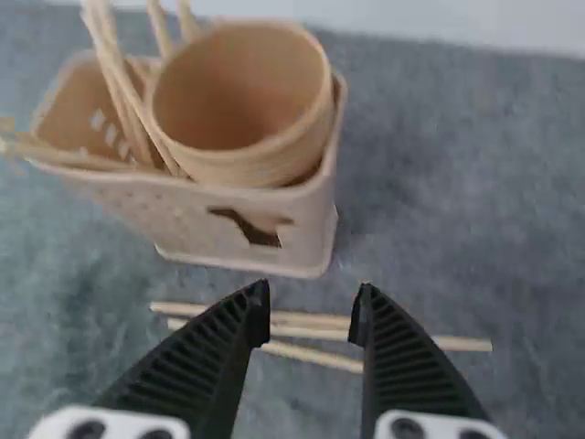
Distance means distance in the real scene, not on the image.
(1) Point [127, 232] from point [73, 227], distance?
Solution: Just about 51 mm.
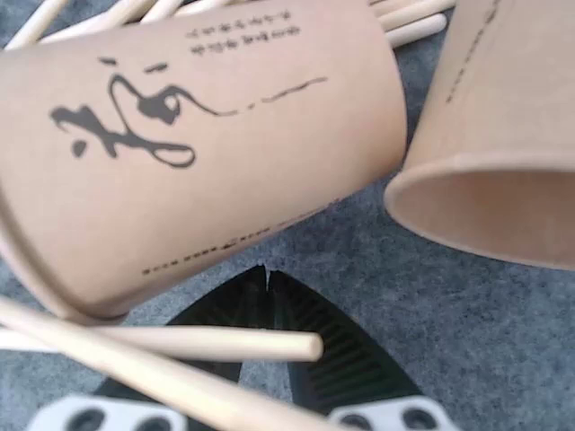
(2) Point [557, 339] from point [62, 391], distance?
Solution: Just about 163 mm.
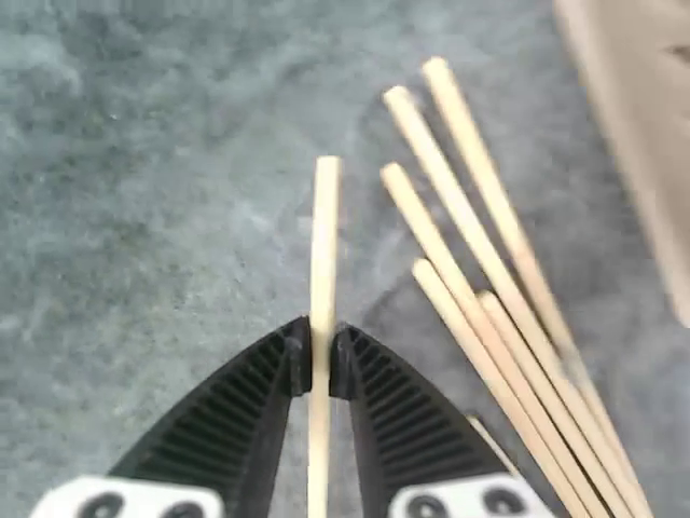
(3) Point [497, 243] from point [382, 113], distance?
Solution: Just about 55 mm.
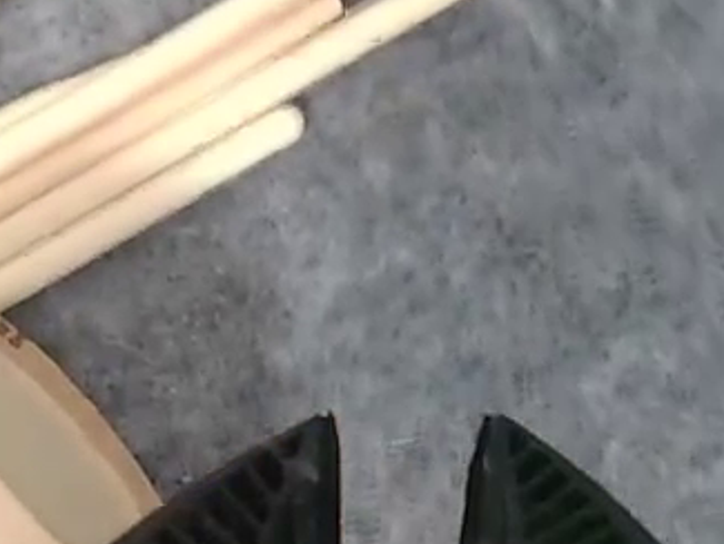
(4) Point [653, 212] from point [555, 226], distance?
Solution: Just about 14 mm.
